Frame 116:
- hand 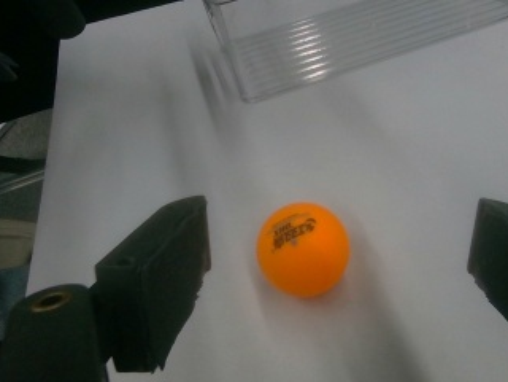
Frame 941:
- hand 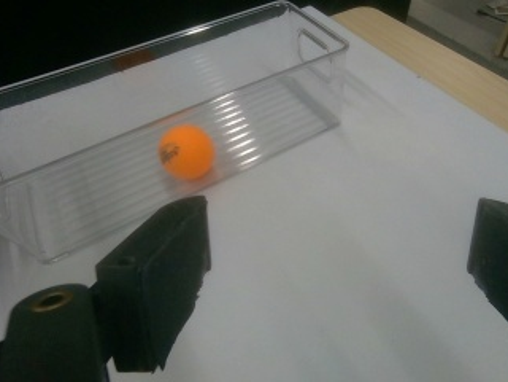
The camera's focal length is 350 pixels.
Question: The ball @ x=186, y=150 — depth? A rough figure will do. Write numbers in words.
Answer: twenty-four centimetres

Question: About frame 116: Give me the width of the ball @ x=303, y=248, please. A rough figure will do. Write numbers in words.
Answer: four centimetres

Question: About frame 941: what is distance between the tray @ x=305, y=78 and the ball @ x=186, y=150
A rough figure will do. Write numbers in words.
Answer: ten centimetres

